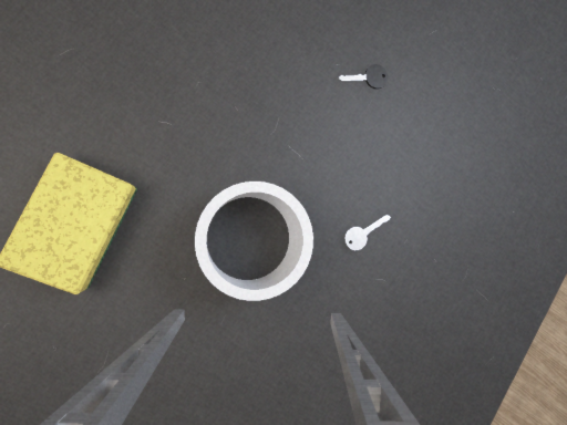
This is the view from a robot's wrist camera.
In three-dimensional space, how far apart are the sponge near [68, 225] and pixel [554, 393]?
About 1625mm.
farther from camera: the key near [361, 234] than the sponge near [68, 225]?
Yes.
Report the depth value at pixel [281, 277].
About 275mm.
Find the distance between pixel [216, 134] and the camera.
About 306mm.
